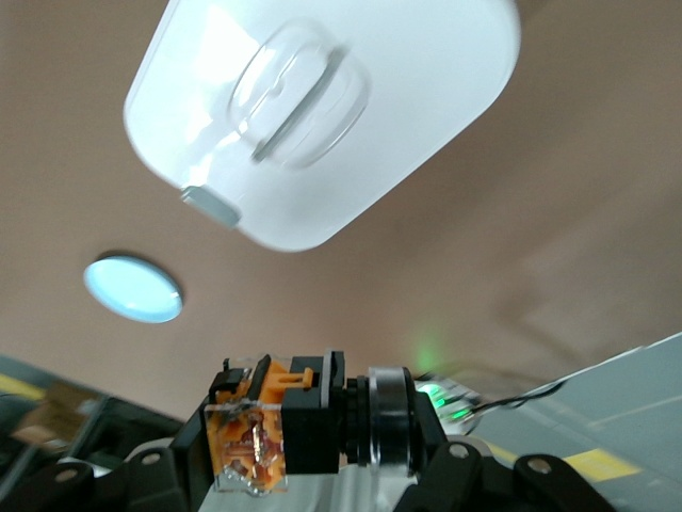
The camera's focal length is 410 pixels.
please estimate depth for the point at (373, 152)
[meters] 0.378 metres
Depth of the switch at (249, 438) from the viewer, in meters? 0.125 metres
Less than 0.82 metres from the camera: is that where the point at (554, 186) is? yes
How far is the point at (327, 92) from where the picture was taken, in meters? 0.344 metres
Quick one: depth of the point at (173, 475), in meters? 0.103 metres
What is the distance between the camera and the point at (450, 37), in meters? 0.303 metres
